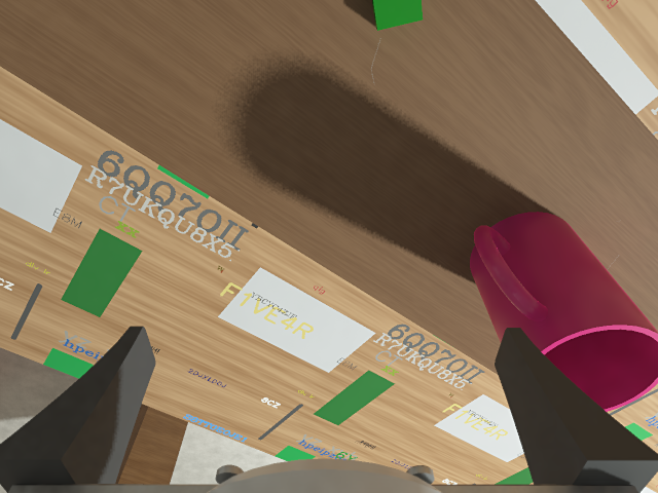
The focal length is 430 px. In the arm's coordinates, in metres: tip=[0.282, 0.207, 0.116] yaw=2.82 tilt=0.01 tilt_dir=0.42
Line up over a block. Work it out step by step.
Block: pixel (396, 12)
Where the gripper would land: (329, 135)
Offset right in the image ≈ 0.032 m
Offset up in the image ≈ 0.068 m
Image right, in the arm's axes = (cos(yaw), sin(yaw)) = (cos(2.82), sin(2.82)) = (-0.949, 0.316)
Image up, in the arm's axes = (-sin(yaw), cos(yaw)) = (-0.316, -0.949)
Move = offset right × image right + offset up × image up = 0.032 × (-0.949, 0.316) + 0.068 × (-0.316, -0.949) = (-0.052, -0.054) m
Goal = tip + move = (0.282, 0.207) + (-0.052, -0.054) = (0.230, 0.153) m
Distance to move = √((-0.052)² + (-0.054)²) = 0.075 m
Lined up already (within 0.02 m)? 0.075 ≥ 0.02, so no
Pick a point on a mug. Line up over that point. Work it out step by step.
Mug: pixel (565, 306)
Where the gripper would land: (329, 135)
Offset right in the image ≈ 0.123 m
Offset up in the image ≈ -0.056 m
Image right, in the arm's axes = (cos(yaw), sin(yaw)) = (cos(2.82), sin(2.82)) = (-0.949, 0.316)
Image up, in the arm's axes = (-sin(yaw), cos(yaw)) = (-0.316, -0.949)
Move = offset right × image right + offset up × image up = 0.123 × (-0.949, 0.316) + (-0.056) × (-0.316, -0.949) = (-0.099, 0.092) m
Goal = tip + move = (0.282, 0.207) + (-0.099, 0.092) = (0.183, 0.299) m
Distance to move = √((-0.099)² + 0.092²) = 0.135 m
Lined up already (within 0.02 m)? 0.135 ≥ 0.02, so no
